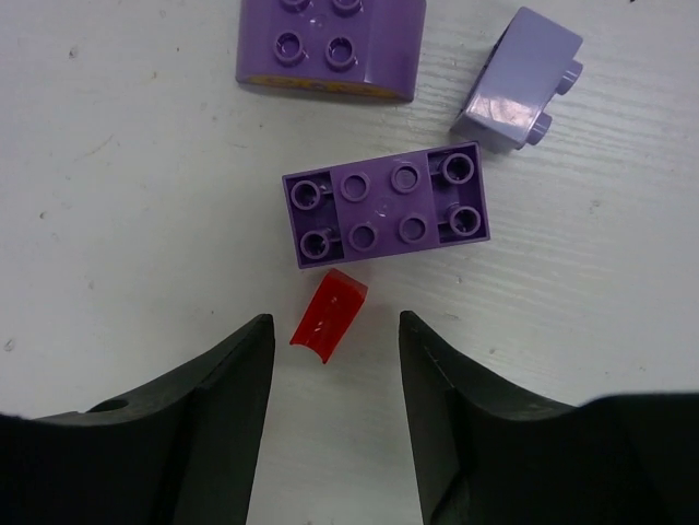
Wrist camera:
Q: How far is the purple curved-top brick @ column 328, row 43 from where the picture was taken? Use inches. If it isn't there, say absent.
A: approximately 5.0 inches
Q: Camera distance of the spot at pixel column 241, row 63? Use inches.
A: approximately 5.6 inches
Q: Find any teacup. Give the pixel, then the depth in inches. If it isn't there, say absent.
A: absent
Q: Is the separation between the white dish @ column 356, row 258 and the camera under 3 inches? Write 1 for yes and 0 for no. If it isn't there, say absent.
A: absent
